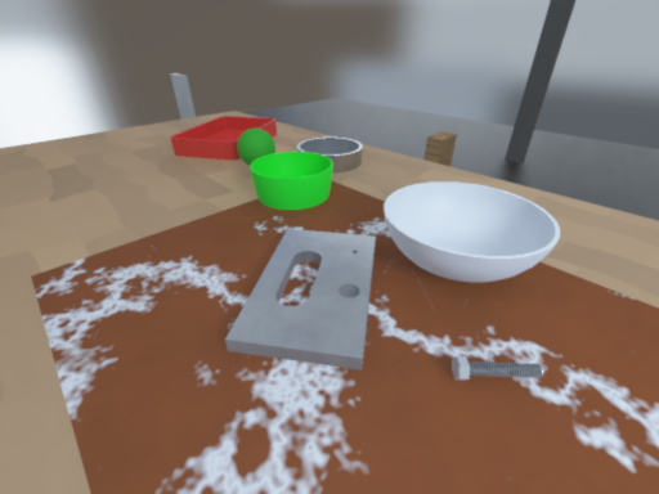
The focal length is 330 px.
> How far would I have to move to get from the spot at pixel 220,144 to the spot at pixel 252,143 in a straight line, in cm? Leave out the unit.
8.9
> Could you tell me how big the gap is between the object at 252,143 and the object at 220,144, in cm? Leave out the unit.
2.5
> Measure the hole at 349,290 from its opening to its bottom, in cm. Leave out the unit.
0.6
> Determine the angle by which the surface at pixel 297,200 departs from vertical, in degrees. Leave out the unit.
9
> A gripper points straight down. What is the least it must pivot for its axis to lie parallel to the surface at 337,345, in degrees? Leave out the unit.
90
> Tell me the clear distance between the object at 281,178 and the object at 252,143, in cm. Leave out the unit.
5.0
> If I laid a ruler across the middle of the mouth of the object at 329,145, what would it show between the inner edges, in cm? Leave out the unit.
9.3
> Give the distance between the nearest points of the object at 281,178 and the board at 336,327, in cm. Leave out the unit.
6.2
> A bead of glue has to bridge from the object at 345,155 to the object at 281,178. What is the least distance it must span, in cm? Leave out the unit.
3.5
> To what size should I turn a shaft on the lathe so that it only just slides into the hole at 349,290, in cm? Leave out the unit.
1.6
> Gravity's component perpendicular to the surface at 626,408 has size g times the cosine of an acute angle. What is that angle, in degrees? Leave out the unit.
0
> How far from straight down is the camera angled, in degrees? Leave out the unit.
57
